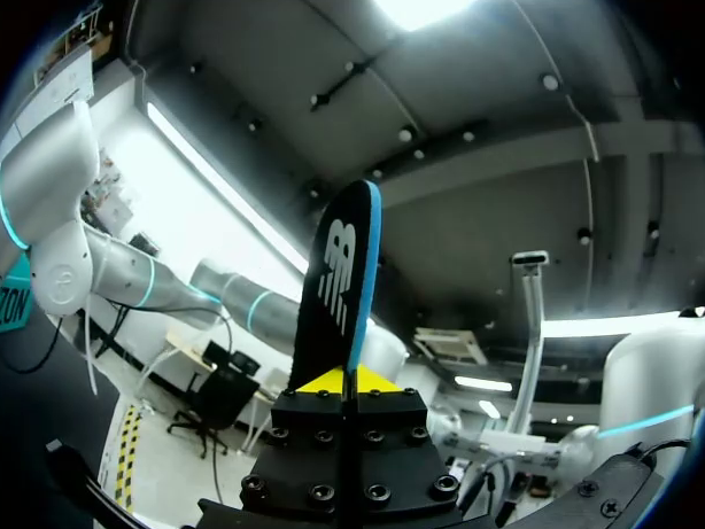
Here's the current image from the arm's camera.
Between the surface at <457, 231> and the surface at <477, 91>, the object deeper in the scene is the surface at <457, 231>.
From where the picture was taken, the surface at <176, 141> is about 2.18 metres away.
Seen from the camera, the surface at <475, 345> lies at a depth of 3.01 metres.
